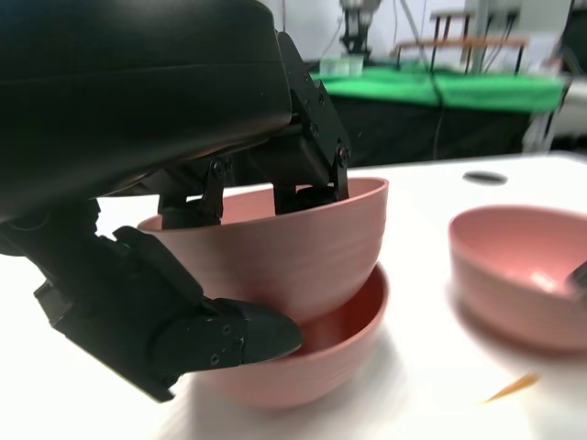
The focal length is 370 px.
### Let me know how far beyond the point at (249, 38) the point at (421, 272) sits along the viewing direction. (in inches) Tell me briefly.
Roughly 8.9 inches.

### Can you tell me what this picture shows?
A black robotic hand holds a pink bowl over another pink bowl on a white table, with one more pink bowl to the right and a green-topped table in the blurry background.

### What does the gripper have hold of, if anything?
It is holding a pink bowl.

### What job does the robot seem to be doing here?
It seems to be stacking or unstacking pink bowls.

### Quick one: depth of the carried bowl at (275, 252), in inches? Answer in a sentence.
Its depth is about 4.7 inches.

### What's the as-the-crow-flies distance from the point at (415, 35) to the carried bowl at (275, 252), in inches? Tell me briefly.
77.7 inches or so.

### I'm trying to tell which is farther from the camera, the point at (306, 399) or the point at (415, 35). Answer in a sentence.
The point at (415, 35) is the more distant one.

